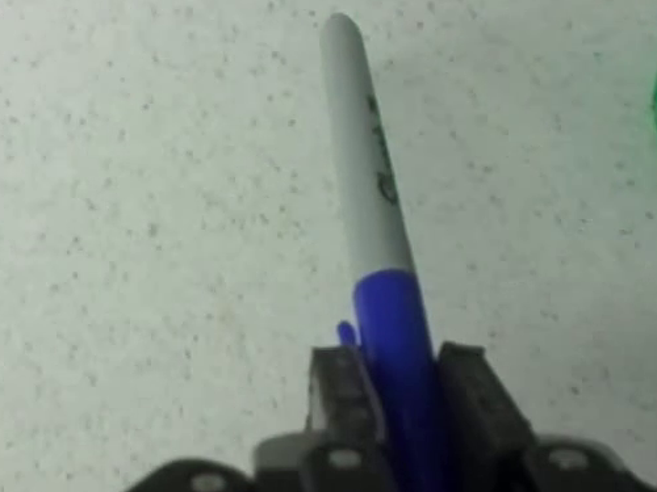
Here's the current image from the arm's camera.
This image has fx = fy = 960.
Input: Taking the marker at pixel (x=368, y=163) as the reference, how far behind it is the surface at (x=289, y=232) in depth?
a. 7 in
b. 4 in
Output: b
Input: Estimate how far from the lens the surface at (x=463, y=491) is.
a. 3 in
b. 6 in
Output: b
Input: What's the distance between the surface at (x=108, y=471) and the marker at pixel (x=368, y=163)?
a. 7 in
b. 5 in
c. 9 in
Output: a
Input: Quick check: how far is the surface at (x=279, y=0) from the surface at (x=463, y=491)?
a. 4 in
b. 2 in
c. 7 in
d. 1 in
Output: c
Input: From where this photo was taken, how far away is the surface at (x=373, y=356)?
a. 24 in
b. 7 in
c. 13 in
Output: b
